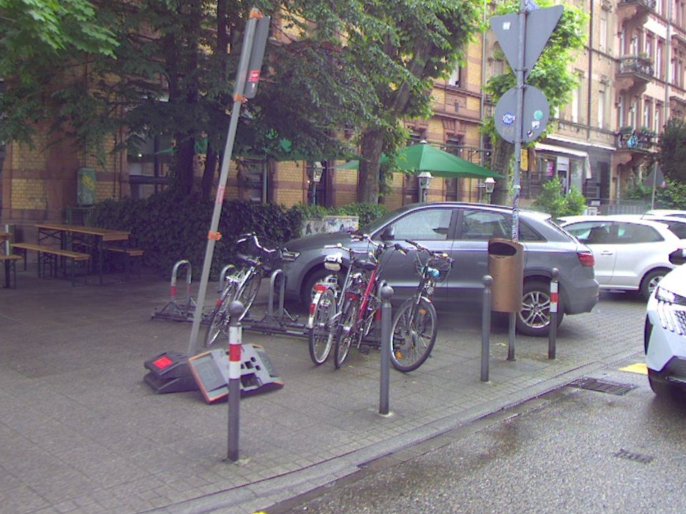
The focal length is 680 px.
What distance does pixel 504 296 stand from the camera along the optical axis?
277 inches

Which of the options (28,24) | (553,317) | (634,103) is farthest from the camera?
(634,103)

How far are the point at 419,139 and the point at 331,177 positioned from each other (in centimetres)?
271

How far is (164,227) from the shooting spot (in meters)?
11.5

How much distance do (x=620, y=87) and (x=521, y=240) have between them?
32327 millimetres

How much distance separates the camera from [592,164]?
35.4 meters

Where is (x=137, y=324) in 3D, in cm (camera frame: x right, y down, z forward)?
(-229, 72, 749)

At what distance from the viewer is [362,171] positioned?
16396 millimetres

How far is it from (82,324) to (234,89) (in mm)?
3383

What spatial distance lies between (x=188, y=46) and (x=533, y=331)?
5684mm

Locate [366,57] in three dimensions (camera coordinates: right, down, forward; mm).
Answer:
(406, -3343, 11809)

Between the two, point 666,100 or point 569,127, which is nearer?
point 569,127

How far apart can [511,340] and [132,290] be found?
5.14m

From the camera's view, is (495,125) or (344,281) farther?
(495,125)

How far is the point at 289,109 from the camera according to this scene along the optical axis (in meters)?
10.8

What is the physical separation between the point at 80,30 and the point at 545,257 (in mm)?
5999

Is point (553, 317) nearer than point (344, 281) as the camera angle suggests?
No

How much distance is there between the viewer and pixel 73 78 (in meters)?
11.3

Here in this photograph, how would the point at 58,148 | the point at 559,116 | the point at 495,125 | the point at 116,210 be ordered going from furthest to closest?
the point at 559,116 → the point at 58,148 → the point at 116,210 → the point at 495,125

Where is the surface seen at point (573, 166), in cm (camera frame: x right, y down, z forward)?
(1094, -425, 3369)

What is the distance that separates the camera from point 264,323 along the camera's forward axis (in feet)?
25.1

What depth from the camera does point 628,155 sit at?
1482 inches

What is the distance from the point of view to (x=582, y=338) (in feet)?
28.1
